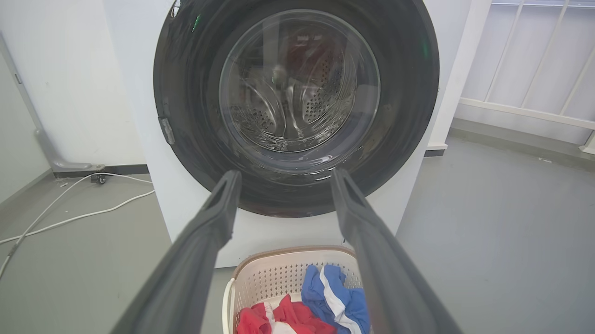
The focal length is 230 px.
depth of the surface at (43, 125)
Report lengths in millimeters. The depth is 905 mm.
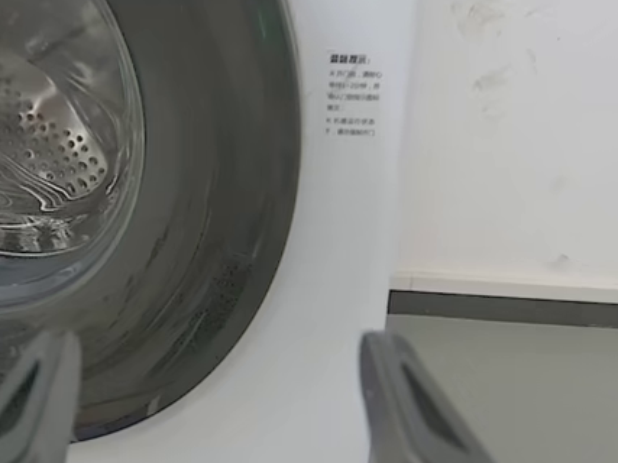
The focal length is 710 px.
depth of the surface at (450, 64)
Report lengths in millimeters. The depth is 1015 mm.
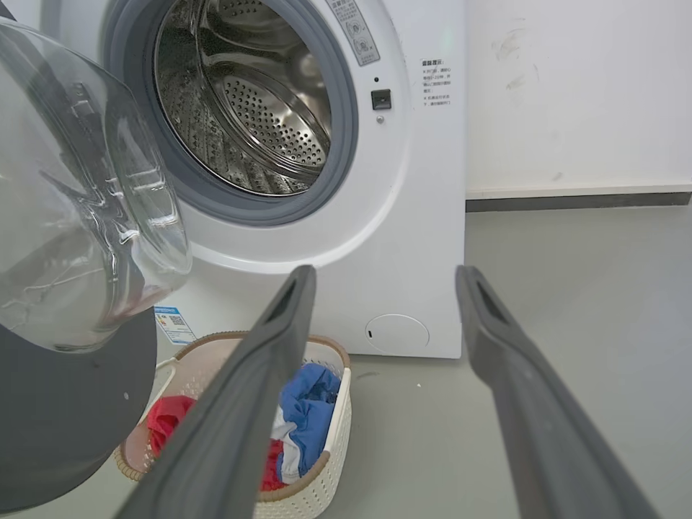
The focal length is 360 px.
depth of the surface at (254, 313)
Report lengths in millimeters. The depth is 657 mm.
